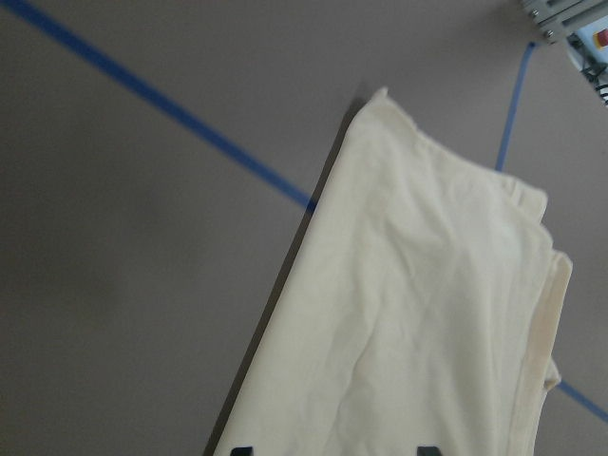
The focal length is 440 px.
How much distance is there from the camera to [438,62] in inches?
17.35

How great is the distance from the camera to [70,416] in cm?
21.7

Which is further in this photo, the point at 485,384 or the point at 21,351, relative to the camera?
the point at 485,384

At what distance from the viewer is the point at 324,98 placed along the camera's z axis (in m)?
0.349

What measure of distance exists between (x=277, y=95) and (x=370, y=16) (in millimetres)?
144

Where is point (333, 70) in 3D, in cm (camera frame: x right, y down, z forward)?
(2.4, -13.0, 36.0)

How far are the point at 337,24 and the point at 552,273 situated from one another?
34.4cm

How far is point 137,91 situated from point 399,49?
0.831 ft

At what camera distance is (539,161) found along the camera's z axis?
20.23 inches

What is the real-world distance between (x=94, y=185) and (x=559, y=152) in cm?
53.0

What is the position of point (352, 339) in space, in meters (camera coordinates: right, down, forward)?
(0.034, 0.078, 0.315)

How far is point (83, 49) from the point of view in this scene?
25.4cm

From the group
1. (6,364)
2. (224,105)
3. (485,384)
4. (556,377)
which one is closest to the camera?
(6,364)

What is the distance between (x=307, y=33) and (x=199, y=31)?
0.094 m

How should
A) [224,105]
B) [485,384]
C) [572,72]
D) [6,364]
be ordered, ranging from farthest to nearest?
[572,72] → [485,384] → [224,105] → [6,364]

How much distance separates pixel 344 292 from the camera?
31.8 centimetres

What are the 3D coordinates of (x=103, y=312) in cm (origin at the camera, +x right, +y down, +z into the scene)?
(-10.7, 4.3, 23.4)

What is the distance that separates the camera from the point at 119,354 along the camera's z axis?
0.768 ft

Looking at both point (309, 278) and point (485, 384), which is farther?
point (485, 384)

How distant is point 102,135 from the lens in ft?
0.822

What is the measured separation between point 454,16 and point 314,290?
352mm

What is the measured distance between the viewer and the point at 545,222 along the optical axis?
49.7 centimetres

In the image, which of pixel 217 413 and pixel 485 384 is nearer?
pixel 217 413
